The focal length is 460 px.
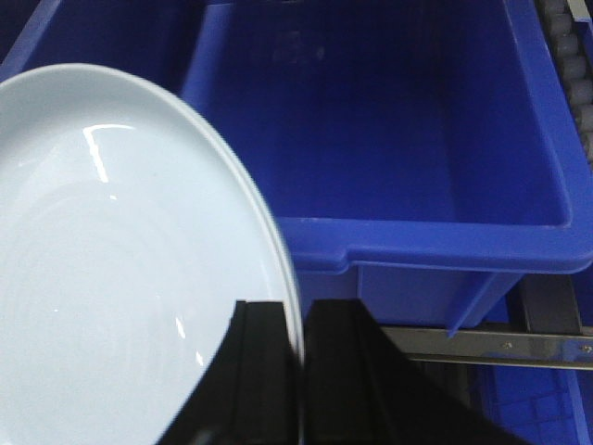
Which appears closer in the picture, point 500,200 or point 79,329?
point 79,329

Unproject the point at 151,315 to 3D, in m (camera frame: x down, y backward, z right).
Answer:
(0.034, -0.144, -0.045)

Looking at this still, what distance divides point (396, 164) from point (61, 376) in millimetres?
361

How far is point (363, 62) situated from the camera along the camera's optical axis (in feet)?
1.757

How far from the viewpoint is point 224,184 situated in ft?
0.449

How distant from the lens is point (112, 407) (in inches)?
5.69

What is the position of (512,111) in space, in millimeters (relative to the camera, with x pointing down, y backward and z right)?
(-58, -278, 131)

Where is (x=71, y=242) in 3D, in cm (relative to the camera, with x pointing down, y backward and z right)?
(1.2, -15.5, -7.5)

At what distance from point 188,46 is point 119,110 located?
47.0 cm

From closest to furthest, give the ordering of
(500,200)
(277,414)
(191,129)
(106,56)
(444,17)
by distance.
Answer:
(277,414) → (191,129) → (500,200) → (106,56) → (444,17)

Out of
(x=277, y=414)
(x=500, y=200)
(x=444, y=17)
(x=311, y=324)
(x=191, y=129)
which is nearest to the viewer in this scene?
(x=277, y=414)

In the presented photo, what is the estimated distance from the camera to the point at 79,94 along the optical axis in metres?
0.145

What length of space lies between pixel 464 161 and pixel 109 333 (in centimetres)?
32.6

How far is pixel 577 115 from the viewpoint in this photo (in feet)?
1.623

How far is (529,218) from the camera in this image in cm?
25.2

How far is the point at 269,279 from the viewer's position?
0.128 metres

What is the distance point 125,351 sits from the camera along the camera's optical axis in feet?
0.478

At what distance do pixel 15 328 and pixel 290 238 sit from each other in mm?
115

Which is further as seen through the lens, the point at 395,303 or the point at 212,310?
the point at 395,303

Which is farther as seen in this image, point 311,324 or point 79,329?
point 79,329

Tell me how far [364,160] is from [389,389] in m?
0.393

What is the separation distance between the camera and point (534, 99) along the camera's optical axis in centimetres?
24.9

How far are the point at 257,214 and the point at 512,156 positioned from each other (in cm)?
21.6
